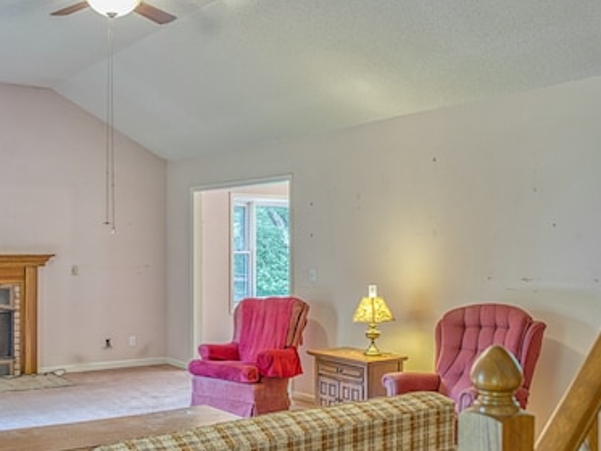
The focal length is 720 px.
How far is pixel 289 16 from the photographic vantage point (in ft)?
16.3

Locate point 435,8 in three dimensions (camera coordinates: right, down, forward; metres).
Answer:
(0.79, -1.27, 4.32)

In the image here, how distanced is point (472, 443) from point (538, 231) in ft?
11.9

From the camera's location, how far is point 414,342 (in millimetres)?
5534

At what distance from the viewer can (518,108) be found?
15.9ft

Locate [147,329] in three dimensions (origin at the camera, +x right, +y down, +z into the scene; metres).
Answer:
(-1.87, 1.27, 8.66)

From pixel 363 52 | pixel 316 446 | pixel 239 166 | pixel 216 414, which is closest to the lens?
pixel 316 446

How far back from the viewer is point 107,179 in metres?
8.39

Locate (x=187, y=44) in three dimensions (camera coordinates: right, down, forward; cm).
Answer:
(-91, -146, 586)

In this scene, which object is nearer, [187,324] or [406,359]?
[406,359]

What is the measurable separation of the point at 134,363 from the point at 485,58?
570cm

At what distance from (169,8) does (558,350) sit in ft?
11.6

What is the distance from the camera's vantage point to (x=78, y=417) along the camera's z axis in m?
5.78

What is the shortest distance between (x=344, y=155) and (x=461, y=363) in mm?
2243

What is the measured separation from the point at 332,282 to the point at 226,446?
13.1 ft

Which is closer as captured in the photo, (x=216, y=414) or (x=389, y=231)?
(x=216, y=414)

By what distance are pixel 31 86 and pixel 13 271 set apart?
2.04 m

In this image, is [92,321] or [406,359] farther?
[92,321]

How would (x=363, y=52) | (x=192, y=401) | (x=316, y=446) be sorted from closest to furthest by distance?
1. (x=316, y=446)
2. (x=363, y=52)
3. (x=192, y=401)

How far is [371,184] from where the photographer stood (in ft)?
19.5

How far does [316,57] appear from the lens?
17.6 ft

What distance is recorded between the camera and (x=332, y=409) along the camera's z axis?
2.78 metres

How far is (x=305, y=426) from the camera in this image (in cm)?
262
